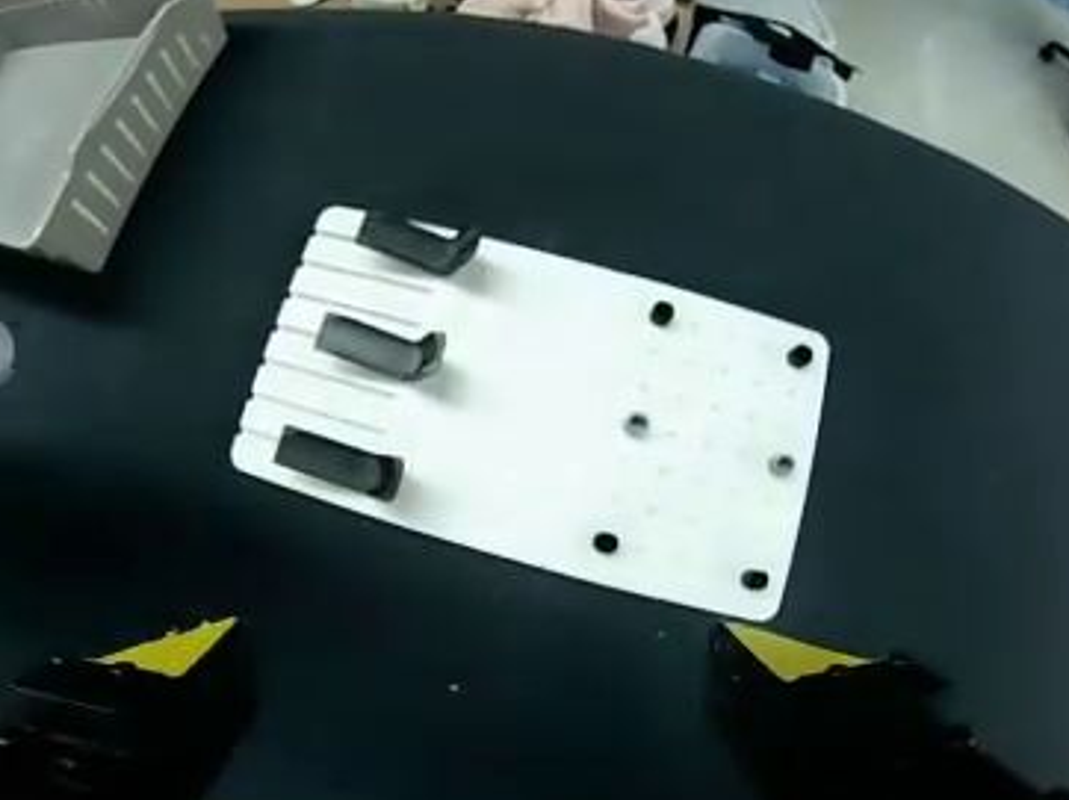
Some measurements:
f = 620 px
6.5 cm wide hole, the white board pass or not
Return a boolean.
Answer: false
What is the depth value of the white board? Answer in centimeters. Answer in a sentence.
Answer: The white board sits about 30.9 cm away.
